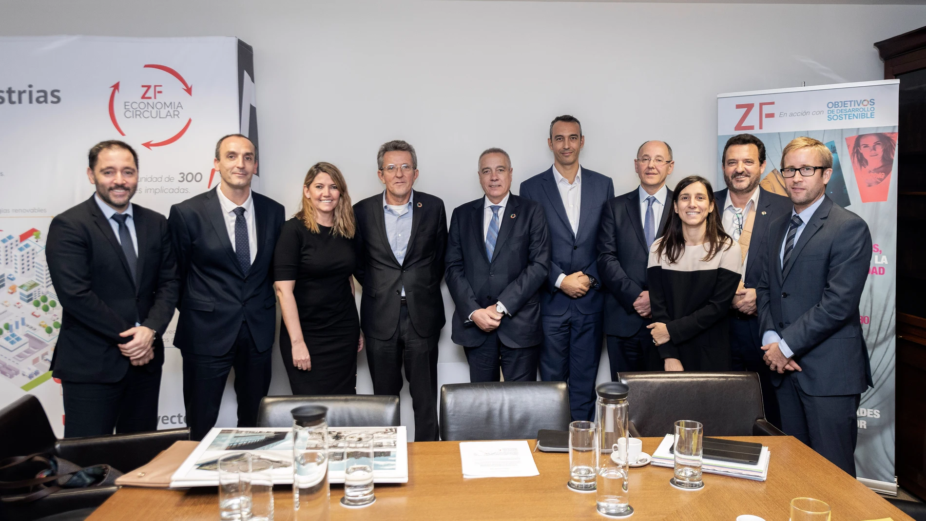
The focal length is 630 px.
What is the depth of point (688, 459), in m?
1.788
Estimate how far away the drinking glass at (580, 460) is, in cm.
179.5
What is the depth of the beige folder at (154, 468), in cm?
182.5
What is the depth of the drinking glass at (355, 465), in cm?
169.4
